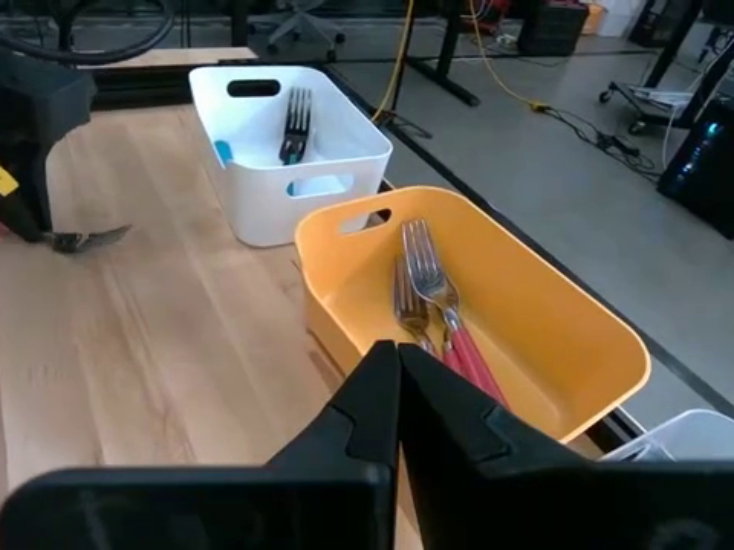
Question: How far off is pixel x=312, y=281 from pixel x=162, y=391? In m, please. A rough figure will do.
Answer: ~0.12 m

Question: Which is farther from the spot the photo was taken from, pixel x=185, y=77 or the fork located at x=295, y=122?
Answer: pixel x=185, y=77

Question: I want to know how far pixel x=89, y=355 is from the camera. In m, please. A rough figure will do.
Answer: ~0.31 m

Question: What's the 3D distance pixel x=341, y=333 to the fork located at x=295, y=122? In m, please. A rough figure will do.
Answer: ~0.31 m

Question: Is pixel x=341, y=333 nearer to the point the photo was taken from than pixel x=312, y=281?
Answer: yep

Question: How much farther from the camera is pixel x=684, y=145 than pixel x=60, y=110? In m, please. A rough figure will do.
Answer: ~2.23 m

Question: What is the true 3D distance from pixel x=684, y=145 to pixel x=89, y=355? In m, please. A rough figure will do.
Answer: ~2.93 m

Question: Based on this photo, what's the distance between pixel x=185, y=77 and pixel x=60, y=110? In m, please. A rough figure will do.
Answer: ~0.35 m

